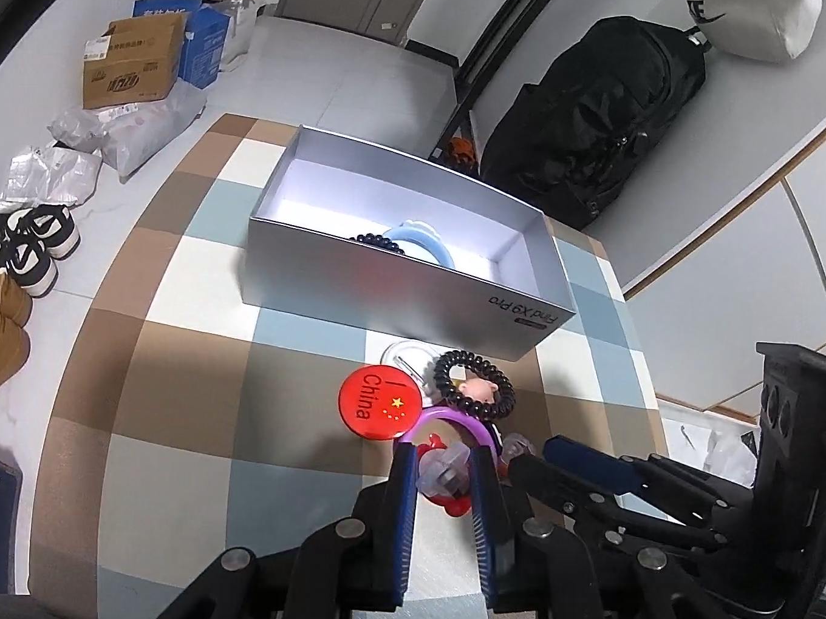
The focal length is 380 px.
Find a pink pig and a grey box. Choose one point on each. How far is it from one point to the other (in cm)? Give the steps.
Pink pig: pixel (475, 385), depth ≈ 20.4 cm
Grey box: pixel (393, 283), depth ≈ 18.1 cm
Gap across the image ≈ 6.6 cm
Depth gap = 20.4 − 18.1 = 2.3 cm
Straight-line distance = √(gap across the image² + depth gap²) = √(6.6² + 2.3²) = 7.0 cm
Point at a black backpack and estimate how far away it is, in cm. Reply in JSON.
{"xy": [600, 116], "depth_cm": 39.5}
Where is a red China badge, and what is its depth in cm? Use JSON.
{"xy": [379, 405], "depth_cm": 18.7}
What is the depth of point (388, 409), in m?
0.187
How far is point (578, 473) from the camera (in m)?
0.187
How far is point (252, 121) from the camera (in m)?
0.252
